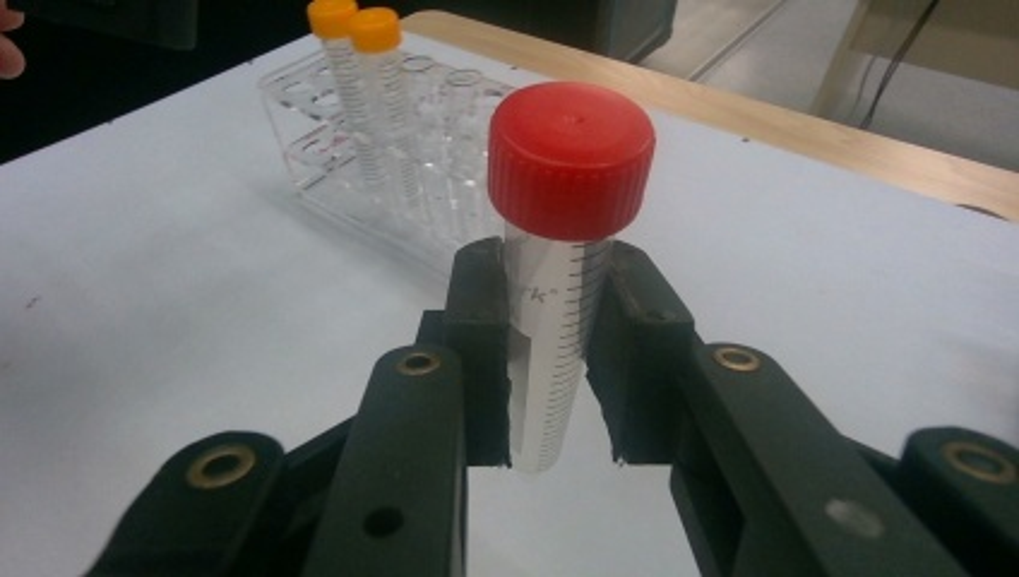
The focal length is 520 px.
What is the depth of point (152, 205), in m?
0.325
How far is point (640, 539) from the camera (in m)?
0.191
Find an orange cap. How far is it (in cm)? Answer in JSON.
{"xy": [368, 34], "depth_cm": 21.1}
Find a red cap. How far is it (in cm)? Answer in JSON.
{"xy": [570, 143], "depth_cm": 6.0}
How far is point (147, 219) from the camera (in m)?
0.315
